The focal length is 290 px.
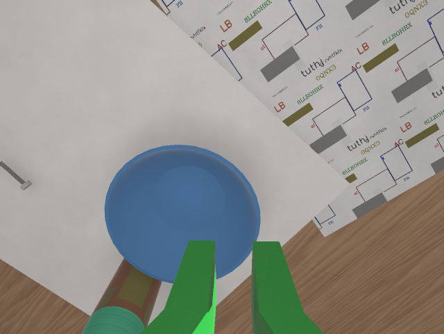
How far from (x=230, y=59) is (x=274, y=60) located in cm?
3.6

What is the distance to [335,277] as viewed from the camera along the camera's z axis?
0.30m

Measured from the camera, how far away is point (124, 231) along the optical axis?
25.6 centimetres

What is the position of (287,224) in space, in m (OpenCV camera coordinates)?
(0.064, 0.056, 0.285)

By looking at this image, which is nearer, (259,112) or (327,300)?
(259,112)

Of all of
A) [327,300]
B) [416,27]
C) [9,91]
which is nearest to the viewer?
[416,27]

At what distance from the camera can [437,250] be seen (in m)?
0.29

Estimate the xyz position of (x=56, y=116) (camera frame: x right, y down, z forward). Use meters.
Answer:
(-0.147, -0.045, 0.258)

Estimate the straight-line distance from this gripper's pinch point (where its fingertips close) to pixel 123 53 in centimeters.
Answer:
21.1

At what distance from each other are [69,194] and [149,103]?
12.2 centimetres

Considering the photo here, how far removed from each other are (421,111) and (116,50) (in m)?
0.26

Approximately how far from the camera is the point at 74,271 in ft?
1.02

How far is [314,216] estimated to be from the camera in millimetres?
281

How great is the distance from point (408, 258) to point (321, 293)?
9.4cm

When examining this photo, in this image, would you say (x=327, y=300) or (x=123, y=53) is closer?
(x=123, y=53)

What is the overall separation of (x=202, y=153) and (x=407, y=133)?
180 millimetres

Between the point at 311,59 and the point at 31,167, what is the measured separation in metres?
0.27

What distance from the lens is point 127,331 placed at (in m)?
0.21

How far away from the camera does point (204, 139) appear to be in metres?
0.26

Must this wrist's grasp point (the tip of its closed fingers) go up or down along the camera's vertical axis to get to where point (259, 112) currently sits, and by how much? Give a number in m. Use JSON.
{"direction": "up", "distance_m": 0.080}

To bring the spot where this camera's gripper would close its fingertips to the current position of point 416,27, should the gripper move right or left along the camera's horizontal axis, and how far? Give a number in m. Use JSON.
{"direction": "right", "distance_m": 0.149}

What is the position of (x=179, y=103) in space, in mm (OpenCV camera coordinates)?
(-37, -54, 251)

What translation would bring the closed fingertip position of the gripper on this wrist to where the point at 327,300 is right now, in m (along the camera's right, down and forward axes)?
(0.110, 0.111, 0.223)

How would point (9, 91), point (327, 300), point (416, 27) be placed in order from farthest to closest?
point (327, 300)
point (9, 91)
point (416, 27)

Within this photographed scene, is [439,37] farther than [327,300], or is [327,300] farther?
[327,300]

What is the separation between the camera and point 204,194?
27.3cm

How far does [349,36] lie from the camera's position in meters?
0.23
